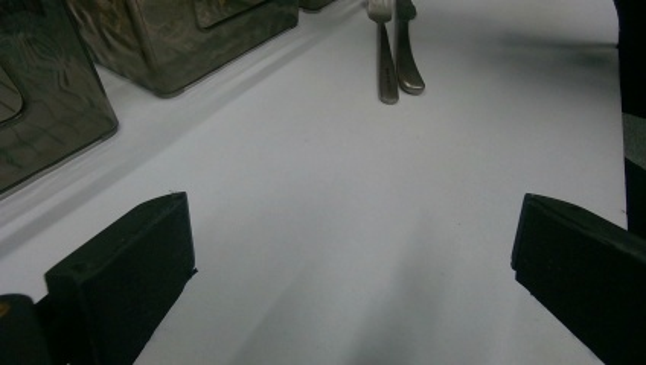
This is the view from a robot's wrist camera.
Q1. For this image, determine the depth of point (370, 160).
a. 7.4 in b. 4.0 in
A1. a.

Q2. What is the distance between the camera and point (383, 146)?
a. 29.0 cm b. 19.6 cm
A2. b.

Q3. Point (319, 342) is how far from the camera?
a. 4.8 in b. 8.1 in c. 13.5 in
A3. a.

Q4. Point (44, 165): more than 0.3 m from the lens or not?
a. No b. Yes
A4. a.

